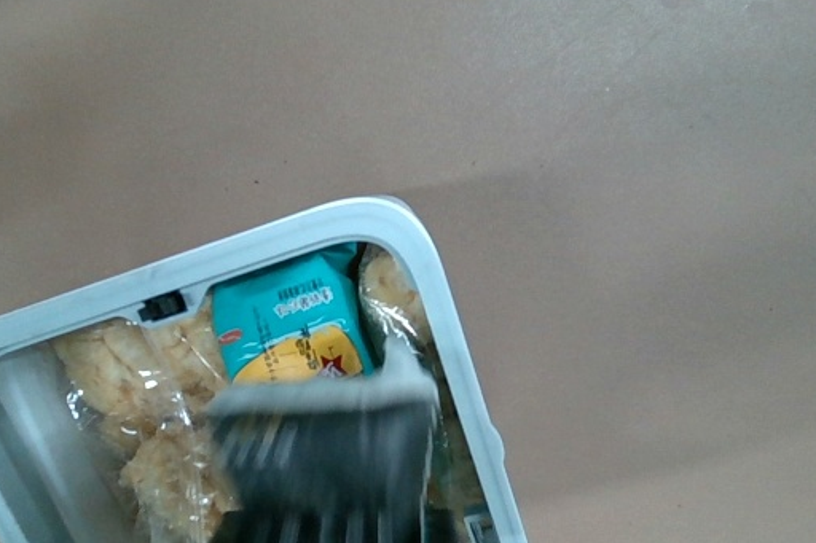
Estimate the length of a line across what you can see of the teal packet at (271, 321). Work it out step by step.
Real span ≈ 4.4 cm
Endpoints: (213, 330), (358, 308)
Span in pixels = √((358 − 213)² + (330 − 308)²) = 147 px
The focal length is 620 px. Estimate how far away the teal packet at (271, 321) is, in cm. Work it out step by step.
Distance = focal length × real span / span in pixels = 620 × 4.4 / 147 = 18.6 cm
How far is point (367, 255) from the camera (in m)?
0.186
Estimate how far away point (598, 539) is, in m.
0.304
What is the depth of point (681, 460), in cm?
29.2
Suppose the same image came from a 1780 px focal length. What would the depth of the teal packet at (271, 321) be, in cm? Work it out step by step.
Distance = focal length × real span / span in pixels = 1780 × 4.4 / 147 = 53.3 cm
